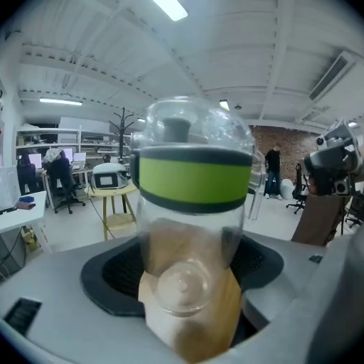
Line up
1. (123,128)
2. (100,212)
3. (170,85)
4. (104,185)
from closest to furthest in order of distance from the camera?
(104,185) < (123,128) < (100,212) < (170,85)

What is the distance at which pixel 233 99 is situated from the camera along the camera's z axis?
8.112ft

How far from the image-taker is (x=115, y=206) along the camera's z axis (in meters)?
2.054

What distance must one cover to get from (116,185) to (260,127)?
479.4 cm

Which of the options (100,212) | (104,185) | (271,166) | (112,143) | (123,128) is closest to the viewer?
(104,185)

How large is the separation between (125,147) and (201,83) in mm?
3463

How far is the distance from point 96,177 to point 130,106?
3.756m

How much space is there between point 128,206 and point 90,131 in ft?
11.434

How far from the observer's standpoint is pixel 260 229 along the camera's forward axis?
1479mm

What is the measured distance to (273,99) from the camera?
1923 mm

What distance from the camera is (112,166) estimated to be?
0.912m

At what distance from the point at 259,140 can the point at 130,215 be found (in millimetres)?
4617

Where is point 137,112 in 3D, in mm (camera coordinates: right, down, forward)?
(-1856, -2863, 3821)

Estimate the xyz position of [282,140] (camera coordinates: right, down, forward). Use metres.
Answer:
(3.784, -1.578, 2.965)

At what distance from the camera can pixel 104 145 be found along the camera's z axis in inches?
123.50

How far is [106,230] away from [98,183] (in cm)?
48.7

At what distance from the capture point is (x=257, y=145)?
3420mm

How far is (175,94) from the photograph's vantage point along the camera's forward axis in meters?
2.593

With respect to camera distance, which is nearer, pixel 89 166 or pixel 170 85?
pixel 170 85

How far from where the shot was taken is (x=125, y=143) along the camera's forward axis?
4024 millimetres

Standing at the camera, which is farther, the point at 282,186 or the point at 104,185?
the point at 282,186

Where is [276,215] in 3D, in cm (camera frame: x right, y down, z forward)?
(204.8, 74.7, 181.9)

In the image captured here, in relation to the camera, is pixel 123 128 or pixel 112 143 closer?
pixel 123 128
